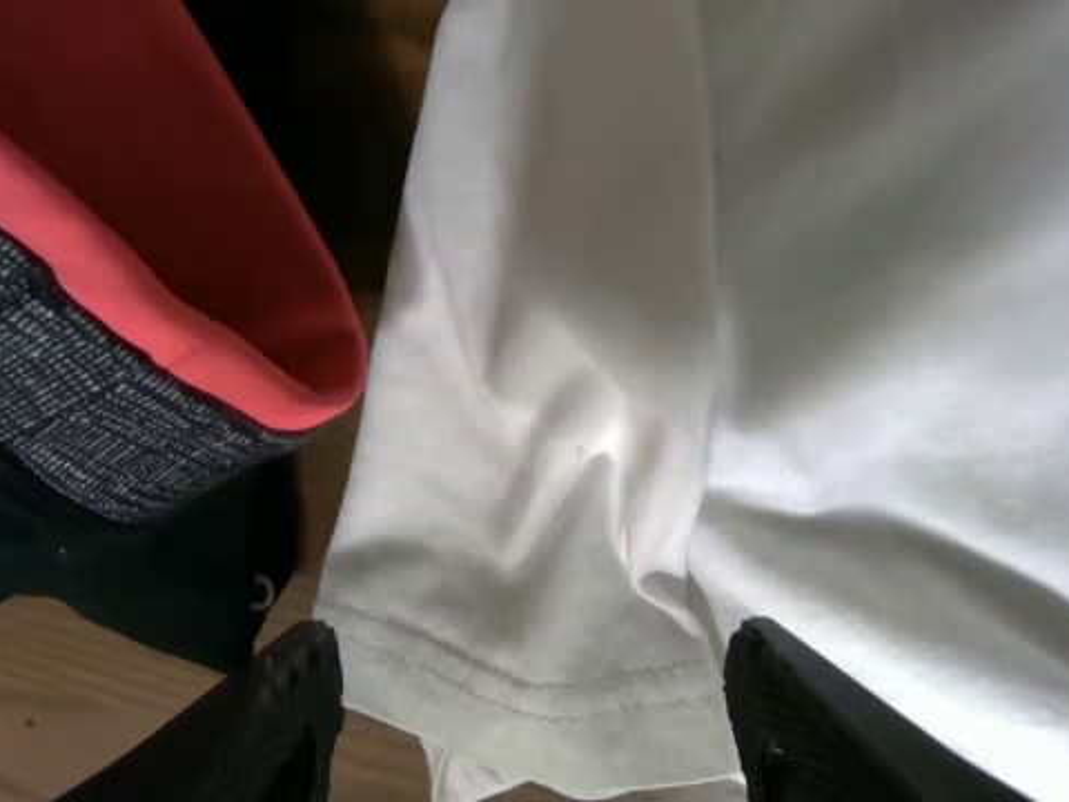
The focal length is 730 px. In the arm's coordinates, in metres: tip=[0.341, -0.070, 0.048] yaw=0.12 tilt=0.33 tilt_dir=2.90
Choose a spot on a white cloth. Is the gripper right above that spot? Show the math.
White cloth: pixel (809, 353)
Where the gripper would land: (614, 485)
Offset right in the picture ≈ 0.033 m
Offset up in the picture ≈ 0.030 m
Picture right, in the arm's axes = (cos(yaw), sin(yaw)) = (cos(0.12), sin(0.12)) = (0.993, 0.120)
Picture up, in the arm's axes = (-sin(yaw), cos(yaw)) = (-0.120, 0.993)
Move = offset right × picture right + offset up × picture up = 0.033 × (0.993, 0.120) + 0.030 × (-0.120, 0.993) = (0.029, 0.034) m
Target = tip + move = (0.341, -0.070) + (0.029, 0.034) = (0.370, -0.036) m
Length of the move = √(0.029² + 0.034²) = 0.045 m
Lined up (within 0.02 m)? 0.045 ≥ 0.02, so no
